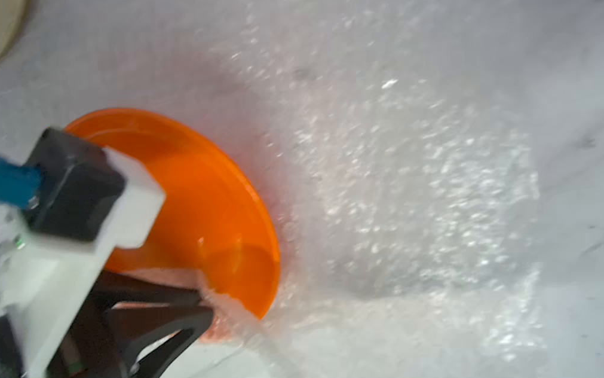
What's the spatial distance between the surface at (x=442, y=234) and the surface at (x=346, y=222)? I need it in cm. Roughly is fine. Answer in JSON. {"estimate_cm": 5}
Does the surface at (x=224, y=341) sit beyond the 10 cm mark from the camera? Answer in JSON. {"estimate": true}
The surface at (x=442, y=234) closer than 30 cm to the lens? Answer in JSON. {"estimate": true}
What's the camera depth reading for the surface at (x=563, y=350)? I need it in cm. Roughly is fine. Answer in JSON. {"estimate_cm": 21}
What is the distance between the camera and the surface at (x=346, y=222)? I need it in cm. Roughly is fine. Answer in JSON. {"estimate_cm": 22}
